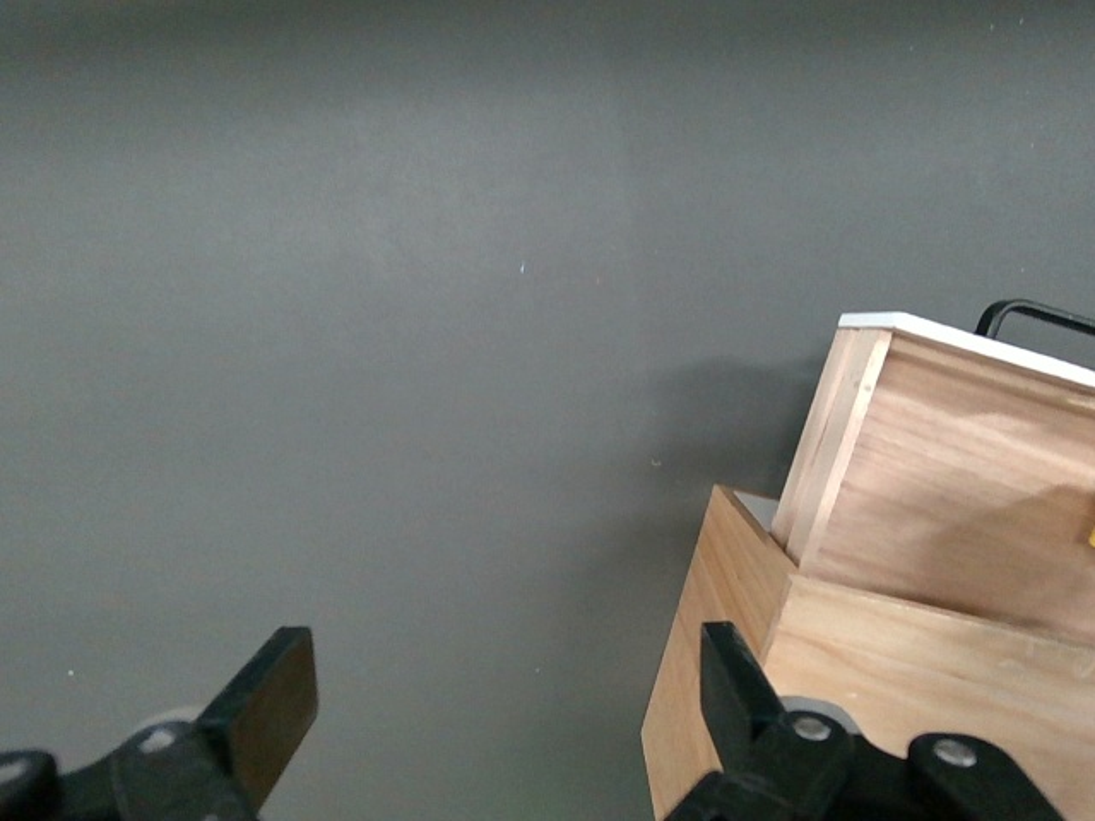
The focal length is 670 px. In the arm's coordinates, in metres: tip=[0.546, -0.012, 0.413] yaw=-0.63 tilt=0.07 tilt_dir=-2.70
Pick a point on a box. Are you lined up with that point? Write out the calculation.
Box: at (856, 693)
Spot straight below the gripper: (557, 416)
Gap right in the picture ≈ 0.182 m
Gap up in the picture ≈ -0.139 m
Picture right, in the arm's axes = (cos(yaw), sin(yaw)) = (cos(-0.63), sin(-0.63)) = (0.808, -0.589)
Picture up, in the arm's axes = (-sin(yaw), cos(yaw)) = (0.589, 0.808)
Move = gap right × picture right + gap up × picture up = 0.182 × (0.808, -0.589) + (-0.139) × (0.589, 0.808) = (0.065, -0.220) m
Target = tip + move = (0.546, -0.012) + (0.065, -0.220) = (0.611, -0.232) m
Length of the move = √(0.065² + (-0.220)²) = 0.229 m
Lined up (within 0.02 m)? 0.229 ≥ 0.02, so no
